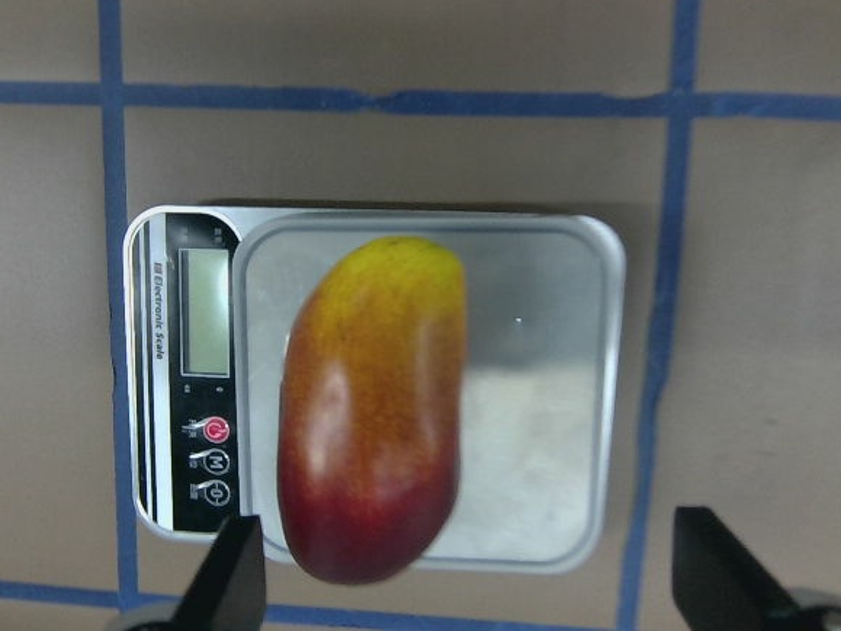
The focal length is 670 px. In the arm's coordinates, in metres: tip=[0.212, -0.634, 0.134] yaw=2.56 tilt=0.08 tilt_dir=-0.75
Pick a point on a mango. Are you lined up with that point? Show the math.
Mango: at (369, 470)
Going straight down, the gripper lands at: (465, 437)
Offset right in the image ~ -0.029 m
Offset up in the image ~ -0.003 m
Image right, in the arm's axes = (cos(yaw), sin(yaw)) = (cos(2.56), sin(2.56)) = (-0.836, 0.549)
Image up, in the arm's axes = (-sin(yaw), cos(yaw)) = (-0.549, -0.836)
Move = offset right * image right + offset up * image up = -0.029 * (-0.836, 0.549) + (-0.003) * (-0.549, -0.836) = (0.026, -0.013) m
Goal = tip + move = (0.212, -0.634) + (0.026, -0.013) = (0.238, -0.647) m
Length of the move = sqrt(0.026**2 + (-0.013)**2) = 0.029 m
Lined up (within 0.02 m)? 0.029 >= 0.02, so no
